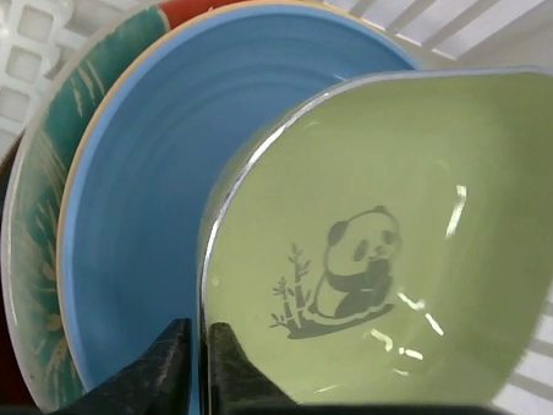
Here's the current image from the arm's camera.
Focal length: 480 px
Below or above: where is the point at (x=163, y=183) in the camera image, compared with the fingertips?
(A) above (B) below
A
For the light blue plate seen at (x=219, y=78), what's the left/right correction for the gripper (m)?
0.006 meters right.
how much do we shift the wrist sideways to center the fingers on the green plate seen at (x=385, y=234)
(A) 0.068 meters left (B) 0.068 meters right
B
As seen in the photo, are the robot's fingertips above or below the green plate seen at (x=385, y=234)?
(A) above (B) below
B
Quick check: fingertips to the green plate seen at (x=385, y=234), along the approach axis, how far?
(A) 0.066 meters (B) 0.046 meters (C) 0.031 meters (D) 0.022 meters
B
